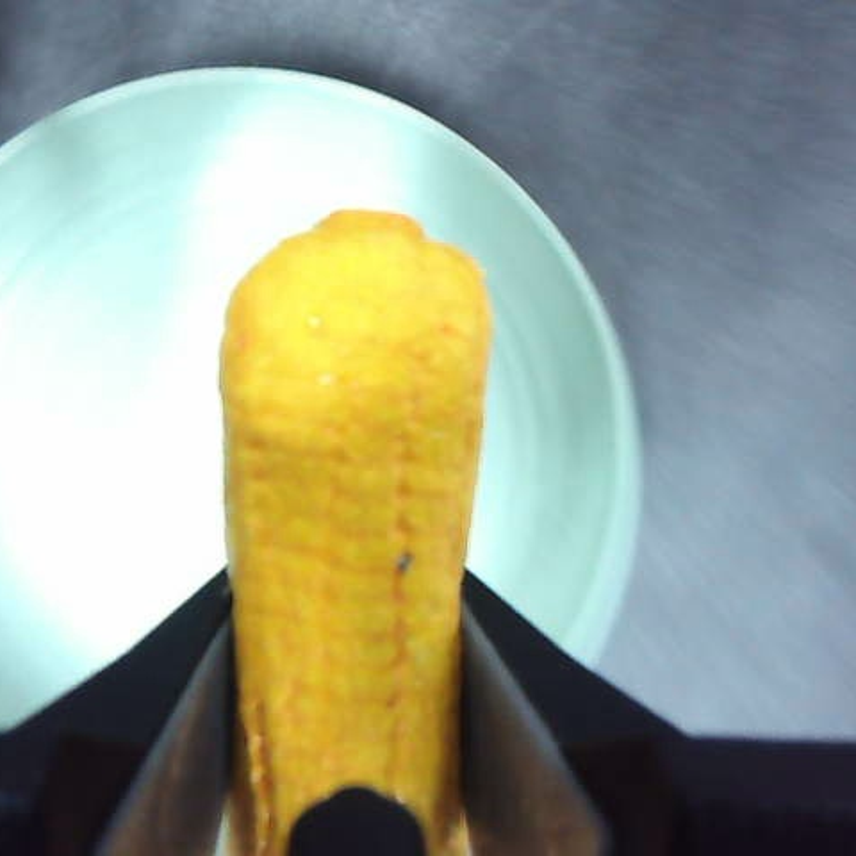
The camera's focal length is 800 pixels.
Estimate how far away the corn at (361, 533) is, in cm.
10.0
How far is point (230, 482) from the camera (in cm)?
9.7
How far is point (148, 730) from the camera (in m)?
0.080
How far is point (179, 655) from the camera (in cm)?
9.6
